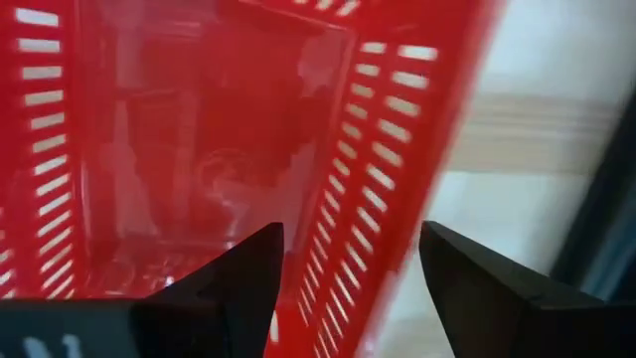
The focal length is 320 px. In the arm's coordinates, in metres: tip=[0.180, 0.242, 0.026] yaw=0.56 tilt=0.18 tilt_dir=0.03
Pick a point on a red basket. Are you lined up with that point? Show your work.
Red basket: at (211, 117)
Where the gripper would land: (328, 183)
Offset right in the picture ≈ -0.050 m
Offset up in the picture ≈ 0.026 m
Picture right, in the arm's axes = (cos(yaw), sin(yaw)) = (cos(0.56), sin(0.56)) = (0.847, 0.531)
Picture up, in the arm's axes = (-sin(yaw), cos(yaw)) = (-0.531, 0.847)
Move = offset right × picture right + offset up × picture up = -0.050 × (0.847, 0.531) + 0.026 × (-0.531, 0.847) = (-0.056, -0.005) m
Goal = tip + move = (0.180, 0.242) + (-0.056, -0.005) = (0.124, 0.237) m
Length of the move = √((-0.056)² + (-0.005)²) = 0.056 m
Lined up (within 0.02 m)? 0.056 ≥ 0.02, so no
